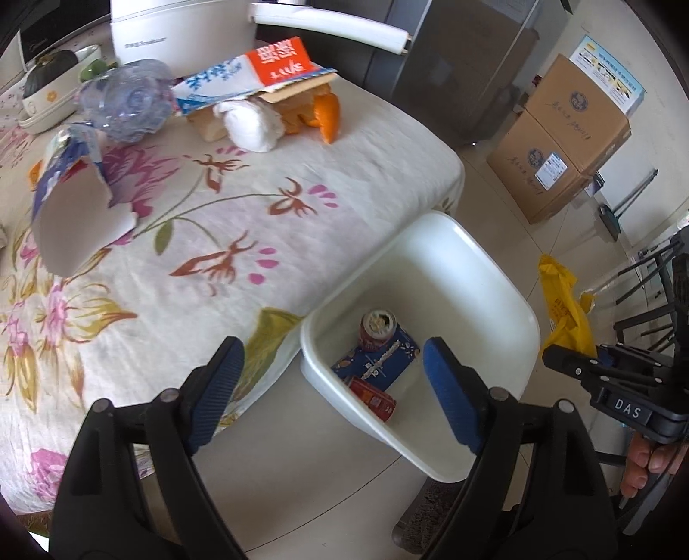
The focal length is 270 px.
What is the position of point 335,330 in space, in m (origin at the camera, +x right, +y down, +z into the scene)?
(0.004, 0.097, 0.428)

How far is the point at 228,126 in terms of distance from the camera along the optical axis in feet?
0.570

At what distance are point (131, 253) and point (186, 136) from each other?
125 mm

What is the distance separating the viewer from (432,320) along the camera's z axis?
1.278 ft

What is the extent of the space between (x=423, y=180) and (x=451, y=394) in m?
0.195

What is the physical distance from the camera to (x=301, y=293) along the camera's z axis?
150mm

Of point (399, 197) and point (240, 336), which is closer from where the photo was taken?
point (240, 336)

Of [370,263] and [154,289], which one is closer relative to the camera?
[154,289]

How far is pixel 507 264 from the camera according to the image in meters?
0.650

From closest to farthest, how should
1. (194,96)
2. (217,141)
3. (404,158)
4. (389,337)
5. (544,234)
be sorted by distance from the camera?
1. (194,96)
2. (217,141)
3. (404,158)
4. (389,337)
5. (544,234)

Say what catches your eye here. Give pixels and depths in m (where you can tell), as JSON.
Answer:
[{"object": "torn blue box", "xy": [73, 203]}, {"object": "red milk can", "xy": [377, 329], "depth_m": 0.410}, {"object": "orange-and-blue carton", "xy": [257, 73], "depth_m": 0.175}, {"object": "blue packet", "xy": [378, 360], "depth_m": 0.427}, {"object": "white bin", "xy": [494, 275], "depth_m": 0.266}, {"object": "crushed clear bottle", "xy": [127, 103]}]

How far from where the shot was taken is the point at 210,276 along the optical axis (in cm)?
14.2

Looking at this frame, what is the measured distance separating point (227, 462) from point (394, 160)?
482 mm

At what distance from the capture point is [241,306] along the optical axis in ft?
0.451

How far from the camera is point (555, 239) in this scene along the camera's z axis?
2.659ft

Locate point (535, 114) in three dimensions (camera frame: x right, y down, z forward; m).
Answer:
(0.711, -0.549, 0.598)

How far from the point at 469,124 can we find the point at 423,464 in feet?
2.930

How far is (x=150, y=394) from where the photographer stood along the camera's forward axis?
0.343 feet
